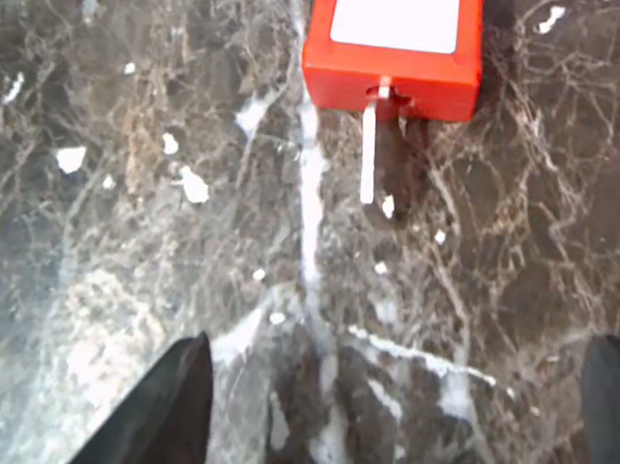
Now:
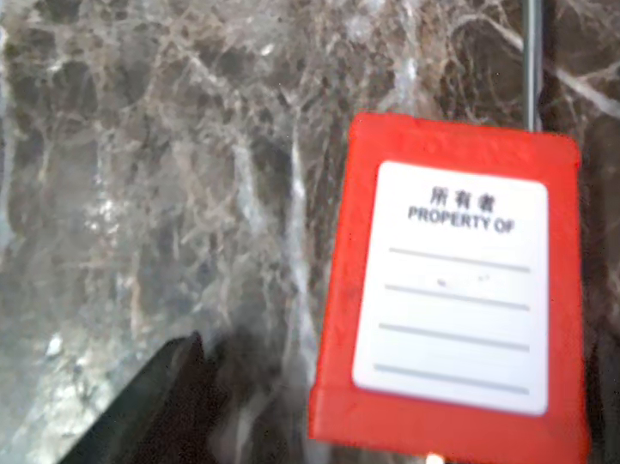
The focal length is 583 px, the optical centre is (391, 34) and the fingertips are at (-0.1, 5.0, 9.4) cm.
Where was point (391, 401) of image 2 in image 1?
[355, 49]
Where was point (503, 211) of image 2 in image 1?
out of view
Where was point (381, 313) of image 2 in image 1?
[349, 6]
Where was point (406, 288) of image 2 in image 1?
out of view
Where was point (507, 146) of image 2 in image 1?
out of view
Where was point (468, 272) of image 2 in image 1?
out of view
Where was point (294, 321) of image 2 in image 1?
[295, 51]
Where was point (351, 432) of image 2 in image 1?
[329, 65]
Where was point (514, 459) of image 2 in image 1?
[433, 76]
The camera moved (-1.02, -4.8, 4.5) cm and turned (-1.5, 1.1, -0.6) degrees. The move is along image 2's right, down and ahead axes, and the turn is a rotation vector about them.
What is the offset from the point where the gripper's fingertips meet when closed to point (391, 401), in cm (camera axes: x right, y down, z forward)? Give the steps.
Match in image 1: (355, 49)
Lens distortion: small
Corrected for the turn = (355, 49) rotated by (1.5, -1.1, 0.6) degrees = (344, 33)
Parallax in y = 33 − 401 = -368 px
Pixels from centre = 33 − 34 = -1 px
Depth = (focal length × move down − pixels from centre × move ahead) ÷ parallax = (583 × (-4.8) − (-1) × 4.5) ÷ (-368) = (-2798.4 − (-4.5)) ÷ (-368) = -2793.9 ÷ (-368) = 7.6 cm
Right of the camera ≈ 0.0 cm
Down from the camera ≈ 4.5 cm
Offset = (right, down, depth) − fingertips = (0.0, 4.5, 7.6) − (-0.1, 5.0, 9.4) = (0.1, -0.5, -1.8) cm
Between the fingers? maybe
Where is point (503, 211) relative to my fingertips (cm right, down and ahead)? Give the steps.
Match in image 1: out of view, so can't triangulate
Depth by eye ≈ 9.5 cm
Right of the camera ≈ 1.8 cm
Down from the camera ≈ 2.7 cm
Offset = (right, down, depth) − fingertips = (1.8, 2.7, 9.5) − (-0.1, 5.0, 9.4) = (1.9, -2.3, 0.1) cm
Between the fingers? no
